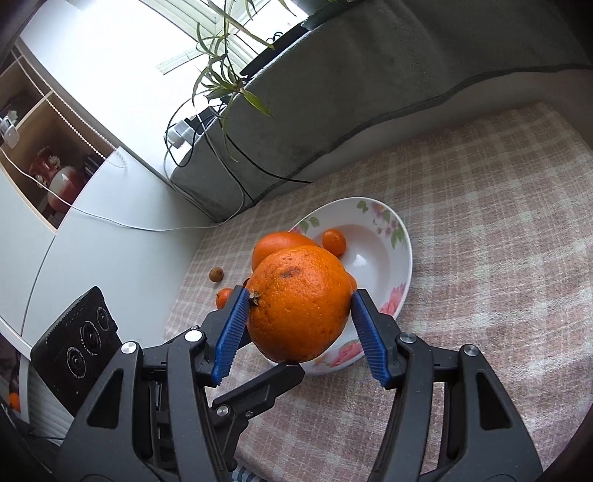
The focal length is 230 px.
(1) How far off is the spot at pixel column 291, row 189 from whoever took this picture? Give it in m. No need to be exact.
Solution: Its depth is about 0.43 m.
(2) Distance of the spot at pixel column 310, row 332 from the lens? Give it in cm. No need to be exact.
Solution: The depth is 10 cm.
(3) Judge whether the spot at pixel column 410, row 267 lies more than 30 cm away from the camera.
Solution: no
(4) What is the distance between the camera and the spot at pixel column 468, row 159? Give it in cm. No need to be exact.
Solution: About 18 cm.
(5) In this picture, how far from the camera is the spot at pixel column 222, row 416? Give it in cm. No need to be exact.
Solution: Maybe 8 cm.
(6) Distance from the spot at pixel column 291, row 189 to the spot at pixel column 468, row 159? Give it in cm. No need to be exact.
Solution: Approximately 32 cm.
